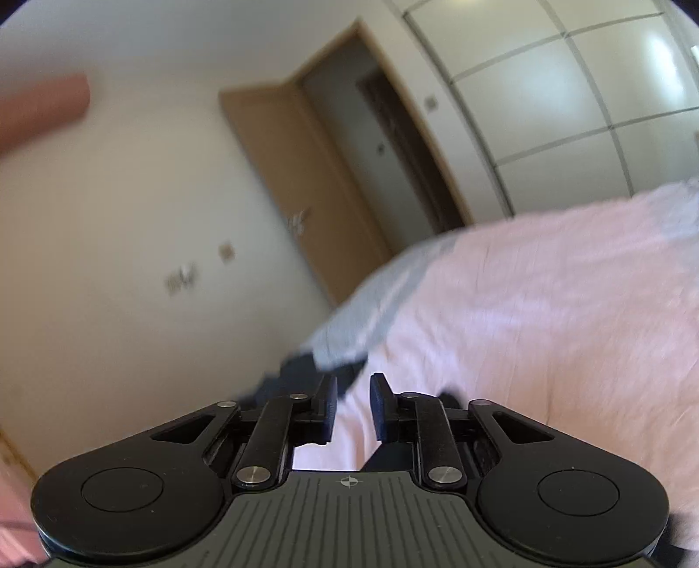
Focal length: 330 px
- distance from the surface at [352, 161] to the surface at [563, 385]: 248.4 cm
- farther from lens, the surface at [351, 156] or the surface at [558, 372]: The surface at [351, 156]
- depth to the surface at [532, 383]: 46.9 cm
